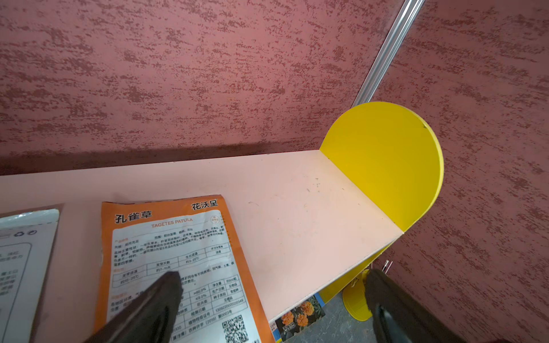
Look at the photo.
[request] what's the gap in depth from the orange seed bag at (177, 260) to the point at (285, 101)
Options: 32.2 centimetres | 69.1 centimetres
[reply] 32.2 centimetres
[request] What's the distance to the shelf at (312, 202) from the camera position?
Options: 130.9 centimetres | 12.6 centimetres | 60.0 centimetres | 27.5 centimetres
[reply] 27.5 centimetres
[request] Could you figure out which of the point at (473, 250) and the point at (134, 45) is farther away?
Options: the point at (473, 250) | the point at (134, 45)
[reply] the point at (473, 250)
[request] Would the point at (403, 111) be farther from the viewpoint than the point at (137, 133)?
Options: Yes | No
[reply] No
